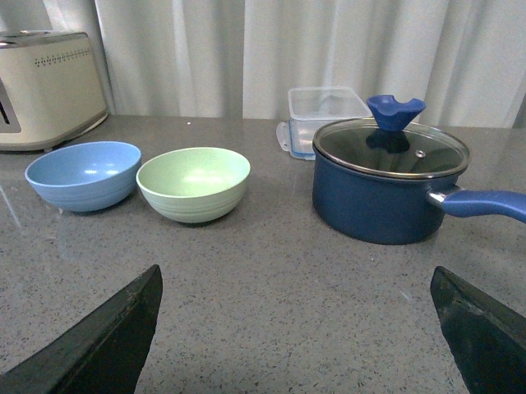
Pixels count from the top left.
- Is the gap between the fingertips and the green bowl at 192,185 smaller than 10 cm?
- no
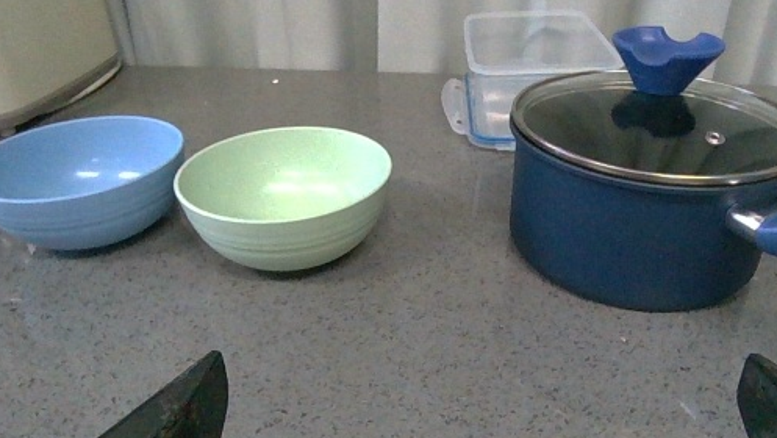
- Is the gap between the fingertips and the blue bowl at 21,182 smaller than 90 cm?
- yes
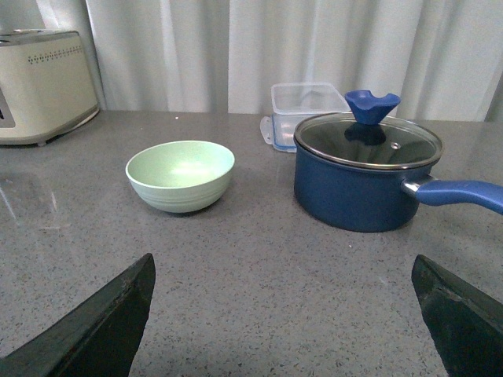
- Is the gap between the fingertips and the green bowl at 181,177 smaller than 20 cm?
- no
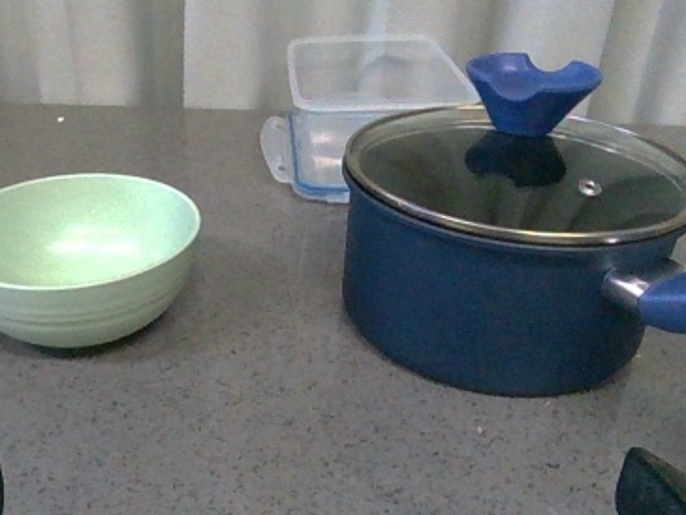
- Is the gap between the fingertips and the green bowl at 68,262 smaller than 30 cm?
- no
